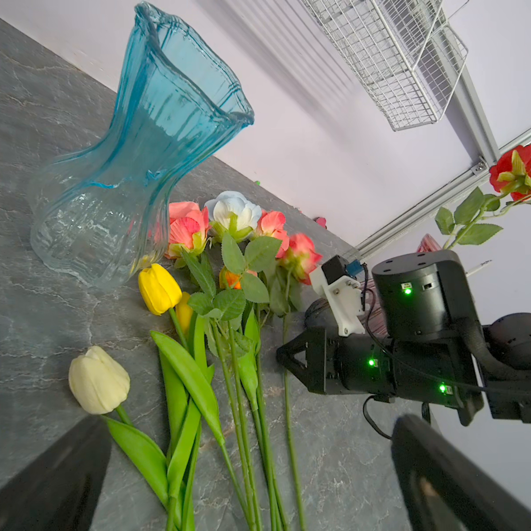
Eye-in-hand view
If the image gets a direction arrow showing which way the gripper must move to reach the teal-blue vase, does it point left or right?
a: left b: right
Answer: a: left
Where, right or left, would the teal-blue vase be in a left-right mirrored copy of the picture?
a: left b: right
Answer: b: right
